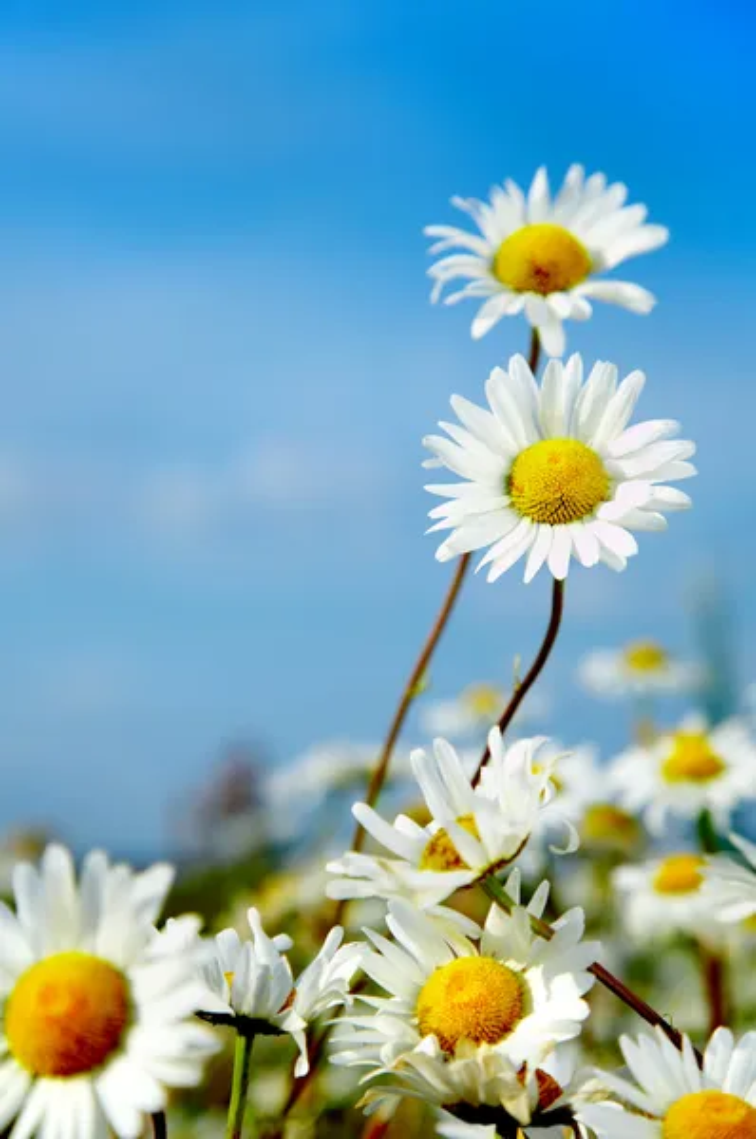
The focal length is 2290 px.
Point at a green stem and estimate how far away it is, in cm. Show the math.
Location: (593, 969)
Opposite edges: (483, 879), (701, 1058)
Size in the image = √((701 − 483)² + (1058 − 879)²) = 282 px
Physical size ≈ 4.3 cm
Depth = focal length × physical size ÷ size in the image = 2290 × 4.3 ÷ 282 = 34.9 cm
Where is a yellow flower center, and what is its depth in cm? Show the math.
Location: (472, 1003)
Opposite edges: (418, 1016), (525, 988)
Size in the image = √((525 − 418)² + (1016 − 988)²) = 111 px
Physical size ≈ 1.6 cm
Depth = focal length × physical size ÷ size in the image = 2290 × 1.6 ÷ 111 = 33.0 cm
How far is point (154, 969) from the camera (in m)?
0.303
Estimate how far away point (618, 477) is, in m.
0.393
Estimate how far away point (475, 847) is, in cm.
33.4
